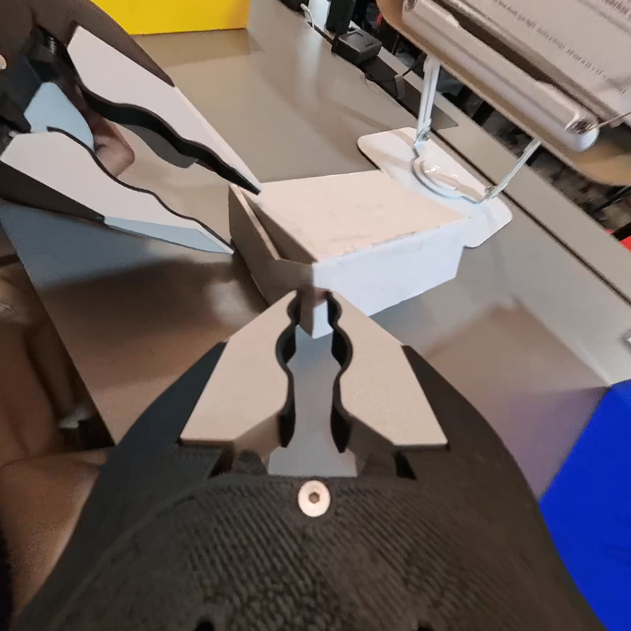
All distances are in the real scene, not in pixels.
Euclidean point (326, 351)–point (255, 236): 10.1 cm
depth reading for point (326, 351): 21.1 cm
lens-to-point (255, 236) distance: 18.1 cm
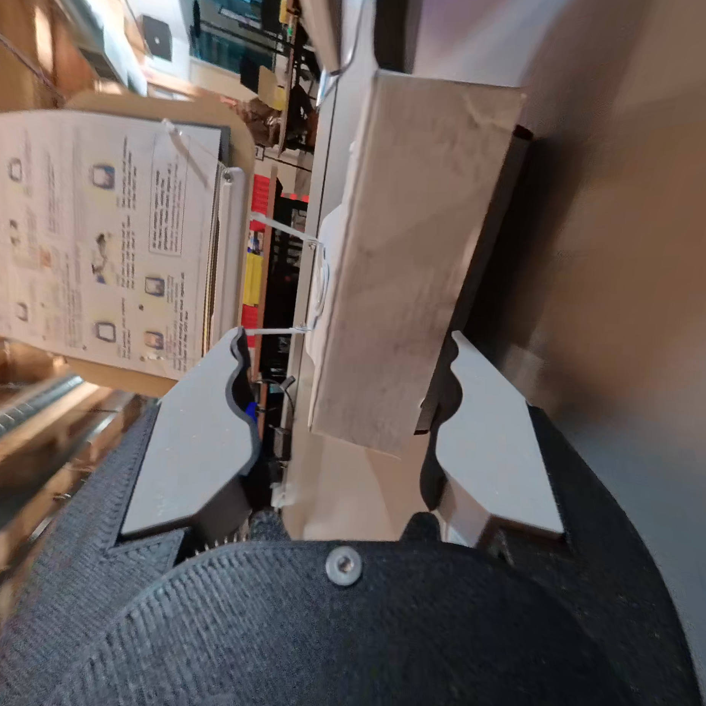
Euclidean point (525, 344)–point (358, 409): 7.7 cm
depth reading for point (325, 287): 43.3 cm
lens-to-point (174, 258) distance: 34.7 cm
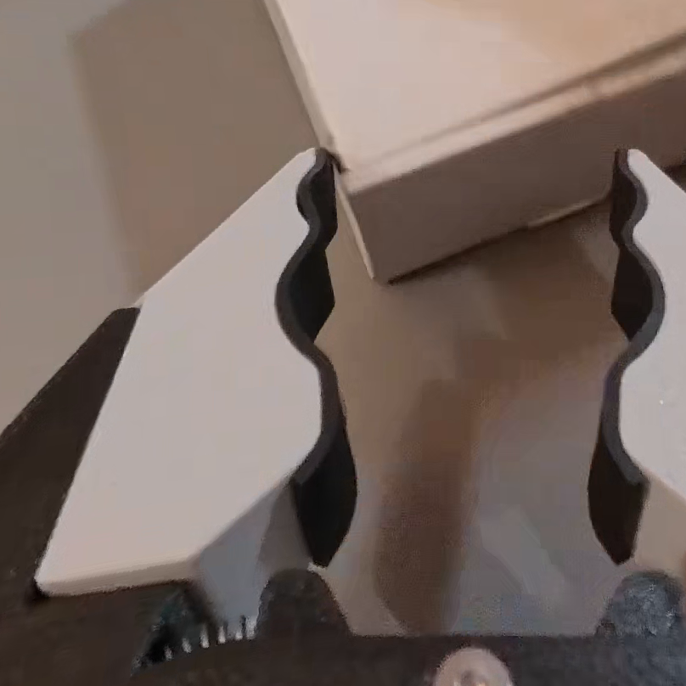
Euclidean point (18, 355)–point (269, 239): 11.7 cm
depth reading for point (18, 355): 20.1 cm
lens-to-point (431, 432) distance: 17.4 cm
